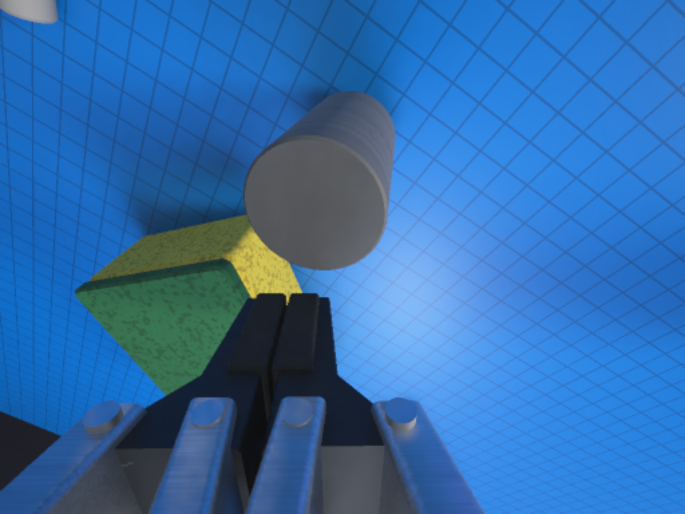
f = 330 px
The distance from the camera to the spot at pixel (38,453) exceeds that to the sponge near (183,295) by 27.5 cm.
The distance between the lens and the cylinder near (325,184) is 6.3 cm.
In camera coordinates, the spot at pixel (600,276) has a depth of 12.6 cm.
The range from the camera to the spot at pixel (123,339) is 12.9 cm.
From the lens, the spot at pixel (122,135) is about 12.5 cm away.
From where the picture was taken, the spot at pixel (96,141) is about 12.8 cm away.
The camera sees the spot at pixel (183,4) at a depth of 9.8 cm.
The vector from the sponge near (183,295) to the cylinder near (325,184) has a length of 7.3 cm.
